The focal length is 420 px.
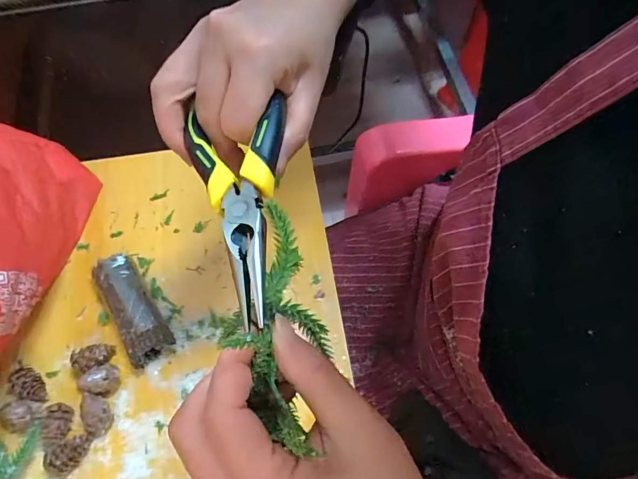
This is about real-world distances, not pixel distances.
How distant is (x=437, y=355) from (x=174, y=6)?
21.71 inches

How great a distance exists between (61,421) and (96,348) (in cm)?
6.2

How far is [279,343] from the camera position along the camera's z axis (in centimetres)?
16.8

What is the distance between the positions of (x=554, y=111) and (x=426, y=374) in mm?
294

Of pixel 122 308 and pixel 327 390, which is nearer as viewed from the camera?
pixel 327 390

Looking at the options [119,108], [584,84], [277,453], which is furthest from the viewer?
[119,108]

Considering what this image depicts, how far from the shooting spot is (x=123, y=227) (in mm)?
444

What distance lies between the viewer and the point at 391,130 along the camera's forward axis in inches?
19.66

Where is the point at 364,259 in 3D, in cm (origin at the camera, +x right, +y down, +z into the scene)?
(5.1, 2.3, 47.6)

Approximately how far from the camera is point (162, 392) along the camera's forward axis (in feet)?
1.214

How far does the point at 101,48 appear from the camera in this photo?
62.4 centimetres

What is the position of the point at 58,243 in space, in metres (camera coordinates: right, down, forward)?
(-0.241, 0.004, 0.389)

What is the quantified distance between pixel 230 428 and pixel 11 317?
280 mm

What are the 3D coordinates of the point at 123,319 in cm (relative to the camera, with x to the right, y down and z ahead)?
(-17.3, 7.1, 37.3)

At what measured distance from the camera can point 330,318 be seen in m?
0.393

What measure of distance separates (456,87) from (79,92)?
2.951ft

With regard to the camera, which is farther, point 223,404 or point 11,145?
point 11,145

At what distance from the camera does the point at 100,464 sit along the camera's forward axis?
1.135 feet

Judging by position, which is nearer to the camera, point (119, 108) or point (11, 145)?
point (11, 145)

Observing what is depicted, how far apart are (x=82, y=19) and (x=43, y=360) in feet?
1.476

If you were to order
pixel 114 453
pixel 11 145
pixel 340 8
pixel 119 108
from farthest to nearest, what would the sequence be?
pixel 119 108, pixel 11 145, pixel 114 453, pixel 340 8

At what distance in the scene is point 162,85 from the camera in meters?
0.224

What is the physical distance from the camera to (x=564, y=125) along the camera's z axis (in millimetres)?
210
